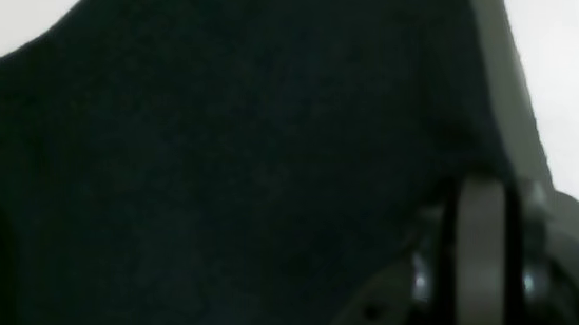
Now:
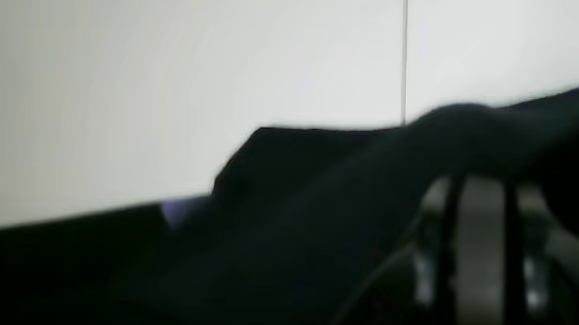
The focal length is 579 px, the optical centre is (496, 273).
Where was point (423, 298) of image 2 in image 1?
on the gripper
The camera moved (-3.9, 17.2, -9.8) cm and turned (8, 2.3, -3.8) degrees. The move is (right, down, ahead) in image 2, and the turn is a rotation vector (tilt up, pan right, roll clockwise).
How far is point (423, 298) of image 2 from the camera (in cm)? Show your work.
In image 1: it moves with the camera, so can't triangulate
Depth ≈ 9.2 cm
